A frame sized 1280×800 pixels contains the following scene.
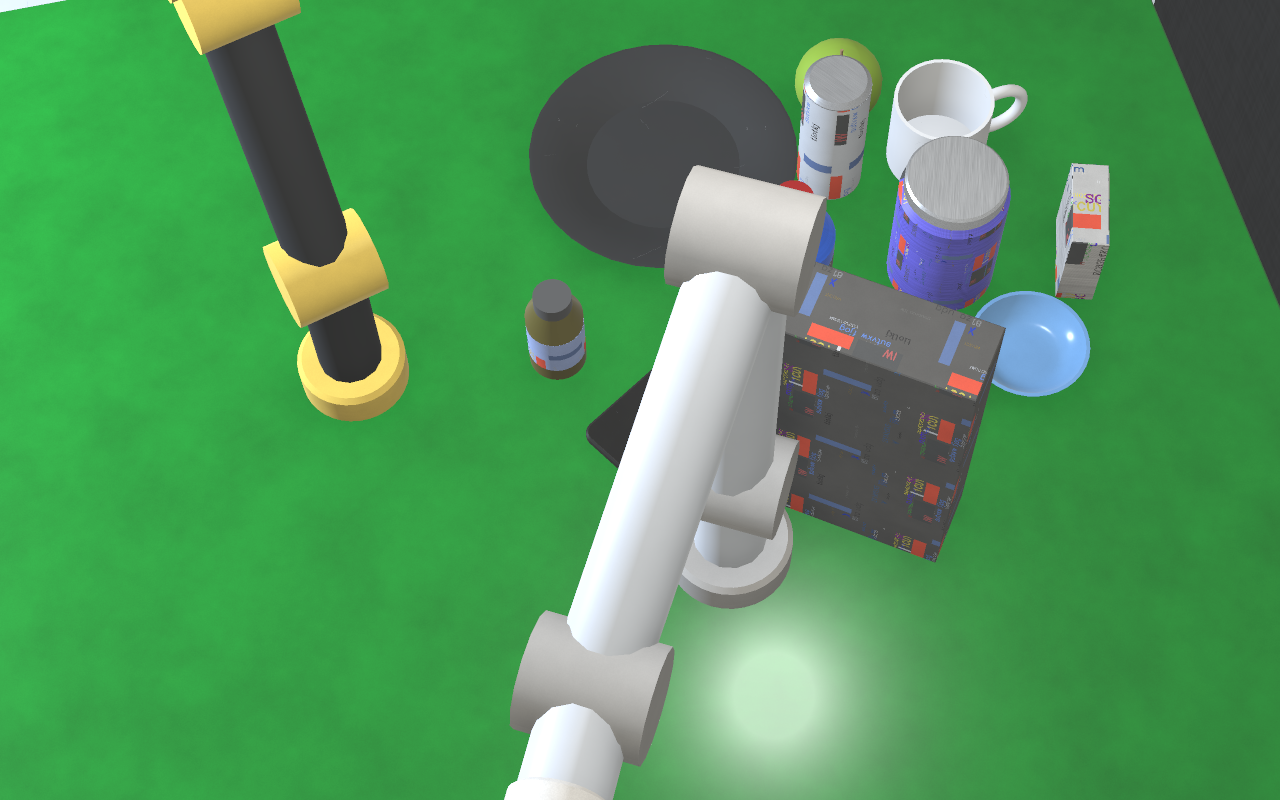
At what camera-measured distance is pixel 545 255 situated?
1.77 m

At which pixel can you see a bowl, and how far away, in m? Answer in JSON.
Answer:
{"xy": [1037, 343], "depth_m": 1.719}

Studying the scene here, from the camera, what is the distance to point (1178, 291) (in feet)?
5.72

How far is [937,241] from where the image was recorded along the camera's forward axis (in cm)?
164.3

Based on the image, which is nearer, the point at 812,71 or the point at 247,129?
the point at 247,129

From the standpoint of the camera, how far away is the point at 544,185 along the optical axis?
178.2 cm

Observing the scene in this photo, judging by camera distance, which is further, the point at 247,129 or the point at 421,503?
the point at 421,503

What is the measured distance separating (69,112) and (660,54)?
0.51 m

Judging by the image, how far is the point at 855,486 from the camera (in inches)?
62.28

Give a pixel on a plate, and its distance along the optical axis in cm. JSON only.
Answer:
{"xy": [650, 142], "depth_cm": 181.5}

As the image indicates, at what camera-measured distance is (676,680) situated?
159.7 cm

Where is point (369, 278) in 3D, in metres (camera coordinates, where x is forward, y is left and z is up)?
(1.557, 0.194, 0.087)

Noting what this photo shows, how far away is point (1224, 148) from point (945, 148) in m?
0.64

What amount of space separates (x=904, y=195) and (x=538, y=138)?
1.081 ft

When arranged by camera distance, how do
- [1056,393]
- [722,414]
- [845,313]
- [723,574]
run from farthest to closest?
1. [1056,393]
2. [723,574]
3. [845,313]
4. [722,414]

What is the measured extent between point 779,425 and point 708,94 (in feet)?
1.30

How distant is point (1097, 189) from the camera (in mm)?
1691

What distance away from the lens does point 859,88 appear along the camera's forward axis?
66.08 inches

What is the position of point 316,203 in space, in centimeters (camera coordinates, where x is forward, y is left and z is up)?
(151.1, 22.5, 13.7)
